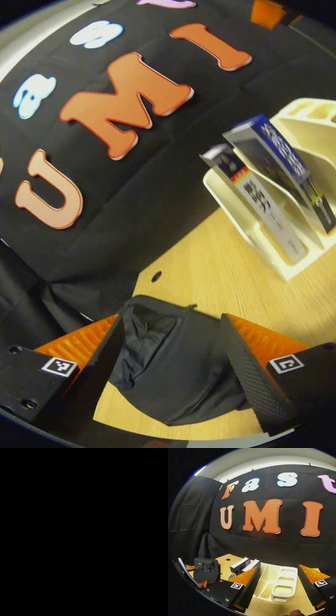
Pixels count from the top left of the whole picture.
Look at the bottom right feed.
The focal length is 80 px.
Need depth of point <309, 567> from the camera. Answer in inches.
around 18 inches
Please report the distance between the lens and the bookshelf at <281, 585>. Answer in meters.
around 0.24 meters
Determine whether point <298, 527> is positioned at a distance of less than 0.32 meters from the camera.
no
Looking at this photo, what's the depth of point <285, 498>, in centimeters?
around 47 centimeters
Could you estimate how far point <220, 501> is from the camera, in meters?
around 0.96 meters
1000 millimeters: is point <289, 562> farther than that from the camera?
no
